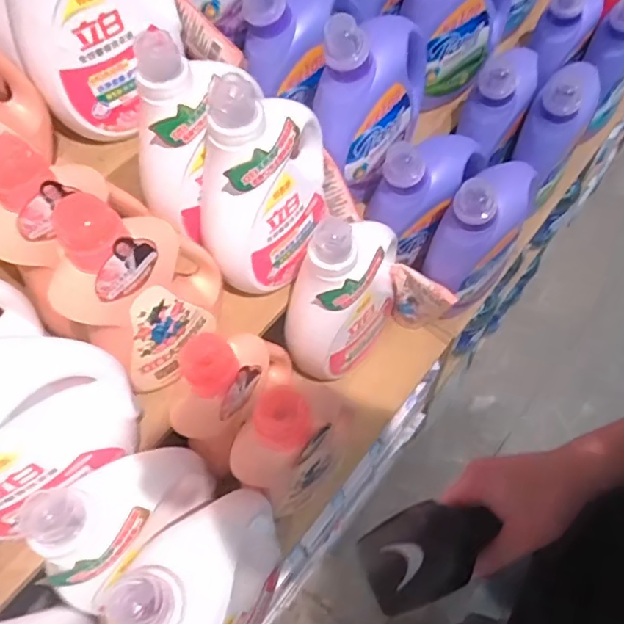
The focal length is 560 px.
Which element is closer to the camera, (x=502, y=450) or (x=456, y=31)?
(x=456, y=31)

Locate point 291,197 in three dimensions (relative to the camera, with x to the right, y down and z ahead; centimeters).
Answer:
(-2.4, -14.2, 70.2)

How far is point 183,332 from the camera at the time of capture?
27.75 inches

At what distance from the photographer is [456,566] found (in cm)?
44.3

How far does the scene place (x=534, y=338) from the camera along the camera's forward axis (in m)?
2.057

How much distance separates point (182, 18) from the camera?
29.85 inches

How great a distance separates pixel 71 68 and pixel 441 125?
671 millimetres

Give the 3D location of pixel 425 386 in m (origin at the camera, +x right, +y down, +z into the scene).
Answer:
(0.209, 0.136, 1.007)

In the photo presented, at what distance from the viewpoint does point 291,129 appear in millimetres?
643

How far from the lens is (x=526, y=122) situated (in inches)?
37.78

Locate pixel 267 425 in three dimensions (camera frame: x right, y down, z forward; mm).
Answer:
(-42, 113, 562)

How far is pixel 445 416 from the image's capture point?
1646mm

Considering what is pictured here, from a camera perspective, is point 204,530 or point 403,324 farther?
point 403,324

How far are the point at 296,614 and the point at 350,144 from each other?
1175 mm

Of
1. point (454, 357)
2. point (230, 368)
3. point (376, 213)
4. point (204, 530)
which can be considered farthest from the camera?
point (454, 357)

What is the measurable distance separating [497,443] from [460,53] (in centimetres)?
115.8

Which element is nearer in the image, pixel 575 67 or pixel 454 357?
pixel 575 67

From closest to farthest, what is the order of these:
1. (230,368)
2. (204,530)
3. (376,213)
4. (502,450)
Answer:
(204,530) < (230,368) < (376,213) < (502,450)

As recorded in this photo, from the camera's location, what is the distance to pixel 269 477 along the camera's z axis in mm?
630

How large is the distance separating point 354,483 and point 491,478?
2.085 feet

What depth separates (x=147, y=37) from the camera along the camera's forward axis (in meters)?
0.615

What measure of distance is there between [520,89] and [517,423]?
1048 mm

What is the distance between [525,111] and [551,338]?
4.308 feet
